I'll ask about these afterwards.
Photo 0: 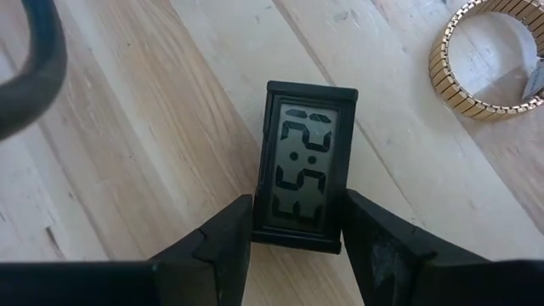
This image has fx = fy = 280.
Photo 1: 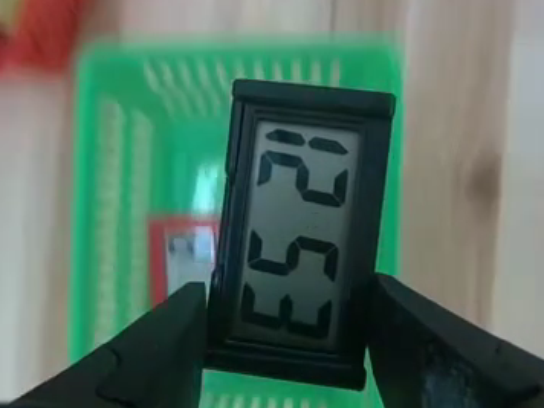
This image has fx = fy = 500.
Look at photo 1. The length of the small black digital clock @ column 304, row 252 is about 64mm.
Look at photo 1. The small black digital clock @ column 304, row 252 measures 34mm across.
